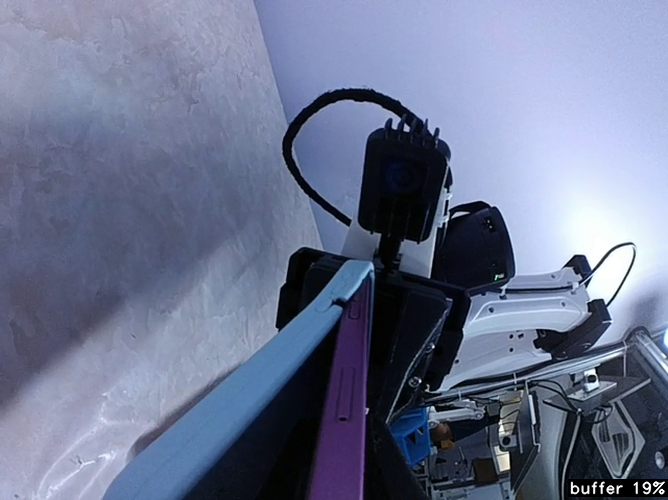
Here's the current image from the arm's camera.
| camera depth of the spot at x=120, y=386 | 0.153 meters |
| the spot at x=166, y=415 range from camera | 0.179 meters |
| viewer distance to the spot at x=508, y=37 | 0.541 meters |
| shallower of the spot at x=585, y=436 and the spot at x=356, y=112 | the spot at x=356, y=112 |
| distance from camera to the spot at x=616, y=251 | 0.663 meters |
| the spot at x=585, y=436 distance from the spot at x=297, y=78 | 4.951 meters |
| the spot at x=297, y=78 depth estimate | 0.610 meters |
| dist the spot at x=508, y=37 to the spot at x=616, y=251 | 0.516 meters |
